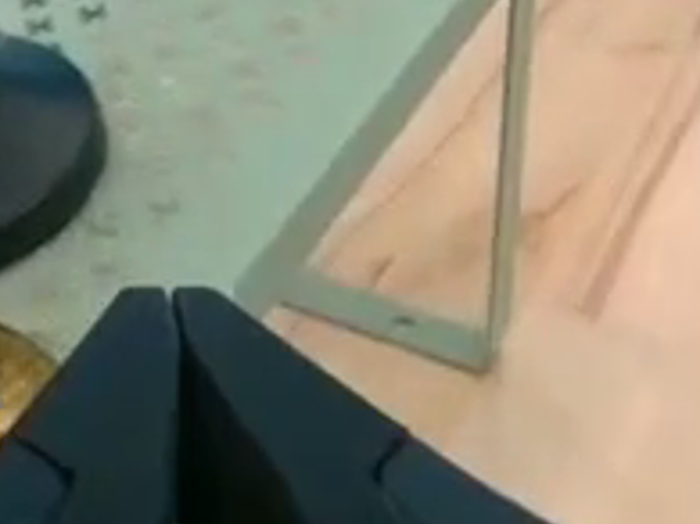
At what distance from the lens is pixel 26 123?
0.639 feet

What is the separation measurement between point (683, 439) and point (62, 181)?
227 millimetres

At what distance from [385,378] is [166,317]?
0.278m

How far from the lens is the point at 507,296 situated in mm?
365

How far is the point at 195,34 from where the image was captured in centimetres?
23.6

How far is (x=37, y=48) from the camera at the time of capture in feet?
0.708

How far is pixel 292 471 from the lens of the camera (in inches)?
2.85

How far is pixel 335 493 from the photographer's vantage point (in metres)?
0.070

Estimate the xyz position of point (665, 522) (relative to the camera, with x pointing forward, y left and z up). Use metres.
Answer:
(0.340, -0.079, -0.067)

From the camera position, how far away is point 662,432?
1.183 feet

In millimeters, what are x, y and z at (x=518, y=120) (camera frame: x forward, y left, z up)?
(315, -41, 37)

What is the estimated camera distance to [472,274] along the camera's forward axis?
0.408 metres

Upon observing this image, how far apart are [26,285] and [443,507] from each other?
0.124m

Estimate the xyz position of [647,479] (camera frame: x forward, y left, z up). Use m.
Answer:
(0.349, -0.077, -0.058)

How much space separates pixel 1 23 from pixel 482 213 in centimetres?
22.5

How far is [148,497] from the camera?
0.221ft

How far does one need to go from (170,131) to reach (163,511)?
151 mm
